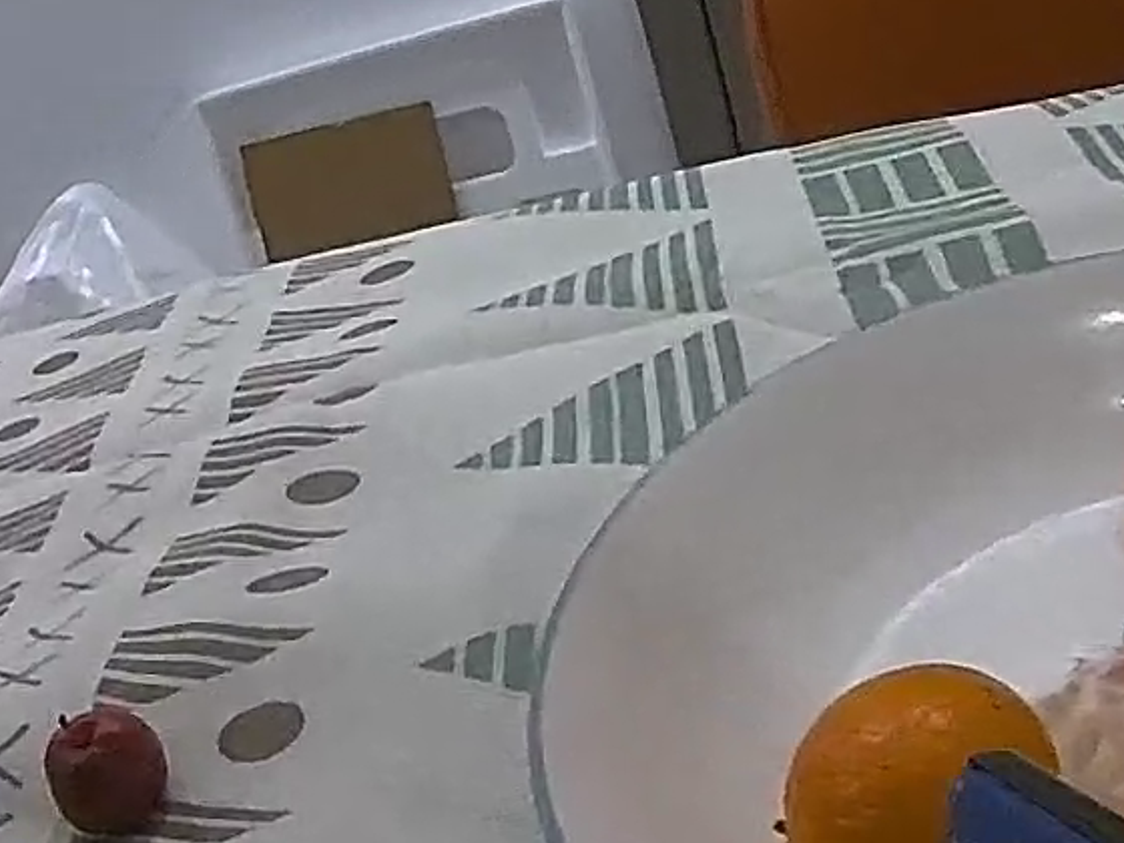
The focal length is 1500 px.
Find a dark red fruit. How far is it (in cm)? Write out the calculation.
Pixel: (109, 771)
Endpoints: (91, 707), (123, 833)
Size in pixels = sqrt((123 - 91)**2 + (833 - 707)**2) = 130 px
Physical size ~ 2.6 cm
Distance from the camera = focal length * physical size / size in pixels = 1500 * 2.6 / 130 = 30.0 cm
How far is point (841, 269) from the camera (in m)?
0.392
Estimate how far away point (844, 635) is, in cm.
25.8
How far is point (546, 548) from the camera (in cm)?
32.2
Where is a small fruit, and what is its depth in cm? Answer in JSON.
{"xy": [868, 789], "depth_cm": 18.7}
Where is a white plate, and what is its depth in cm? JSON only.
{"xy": [922, 490], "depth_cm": 27.5}
